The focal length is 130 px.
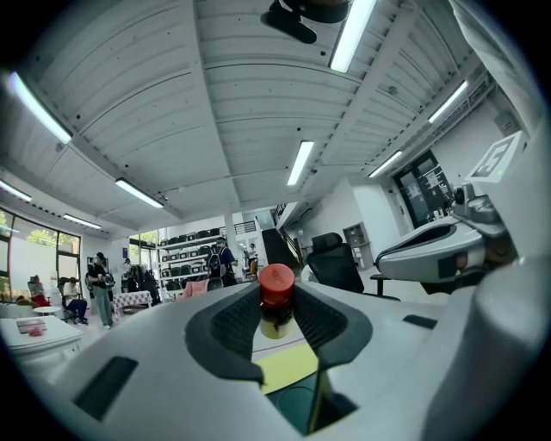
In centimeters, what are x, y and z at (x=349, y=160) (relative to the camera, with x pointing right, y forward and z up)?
(194.0, 295.3, 153.8)

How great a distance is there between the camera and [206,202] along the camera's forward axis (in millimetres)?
3277

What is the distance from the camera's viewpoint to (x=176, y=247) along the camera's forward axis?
292.0 centimetres

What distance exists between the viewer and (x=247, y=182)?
2.955m

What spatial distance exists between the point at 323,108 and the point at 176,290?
15.871ft

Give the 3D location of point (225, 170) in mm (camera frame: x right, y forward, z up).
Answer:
(-878, 2107, 864)

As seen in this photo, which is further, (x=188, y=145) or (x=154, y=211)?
(x=154, y=211)

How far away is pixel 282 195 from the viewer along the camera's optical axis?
4104 mm

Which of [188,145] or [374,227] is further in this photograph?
[374,227]

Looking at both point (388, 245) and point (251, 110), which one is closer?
point (251, 110)

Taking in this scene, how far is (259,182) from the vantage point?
3.076 meters

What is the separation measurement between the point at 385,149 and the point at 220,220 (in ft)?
19.407

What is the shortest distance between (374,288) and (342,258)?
1656 mm

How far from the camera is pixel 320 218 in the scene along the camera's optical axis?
16.492 feet

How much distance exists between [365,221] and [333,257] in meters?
2.810

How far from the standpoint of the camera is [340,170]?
129.72 inches

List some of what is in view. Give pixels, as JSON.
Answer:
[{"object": "bottle", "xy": [275, 299]}]

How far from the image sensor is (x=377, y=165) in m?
3.080
